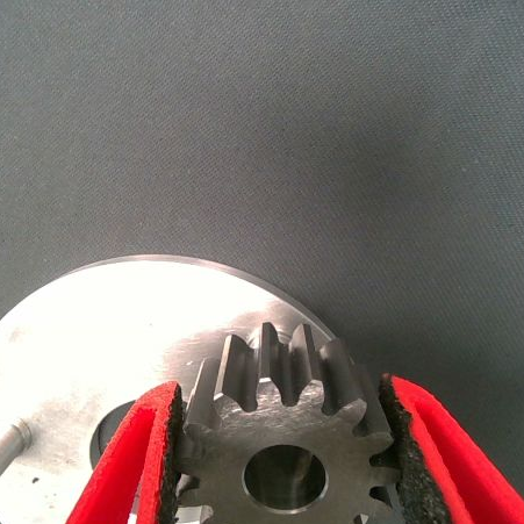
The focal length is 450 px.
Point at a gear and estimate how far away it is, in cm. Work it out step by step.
Pixel: (289, 464)
Edges: (181, 440), (392, 440)
Size in the image = 392 - 181 = 211 px
True size: about 3.8 cm
Depth = focal length * true size / size in the image = 450 * 3.8 / 211 = 8.1 cm
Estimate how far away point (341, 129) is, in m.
0.115
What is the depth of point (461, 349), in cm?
13.0
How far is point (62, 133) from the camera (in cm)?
12.0
